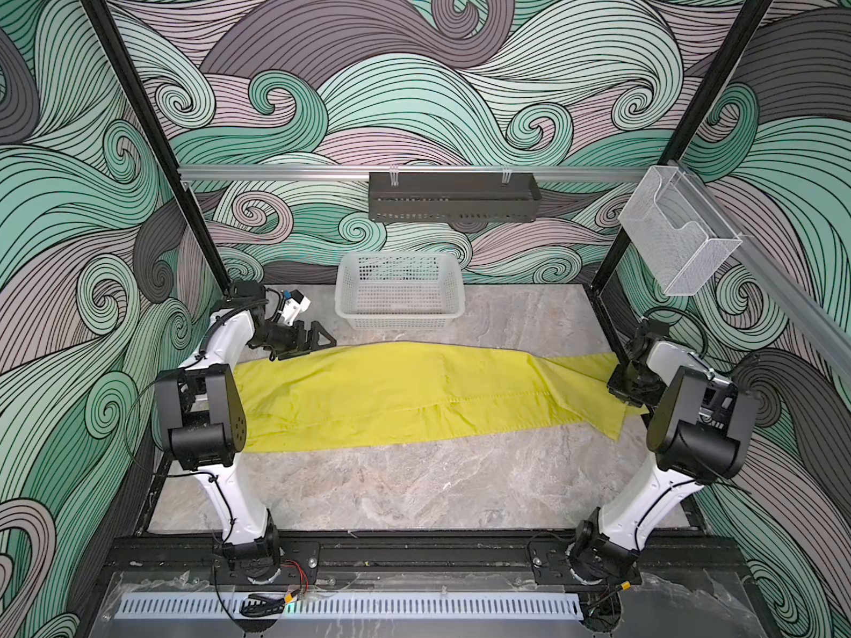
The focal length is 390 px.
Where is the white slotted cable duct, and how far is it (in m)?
(130, 606), 0.711 m
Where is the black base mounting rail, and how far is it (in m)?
(129, 558), 0.772 m
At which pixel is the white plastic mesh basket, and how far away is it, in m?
(378, 291), 1.214 m
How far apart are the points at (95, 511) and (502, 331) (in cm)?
100.9
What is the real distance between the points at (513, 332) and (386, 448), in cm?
49.6
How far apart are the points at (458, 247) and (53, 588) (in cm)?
113.4
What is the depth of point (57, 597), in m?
0.649
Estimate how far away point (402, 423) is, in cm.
93.6
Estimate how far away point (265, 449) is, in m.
0.902
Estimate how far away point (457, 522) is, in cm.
80.1
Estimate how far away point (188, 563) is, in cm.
76.5
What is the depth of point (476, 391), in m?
0.992
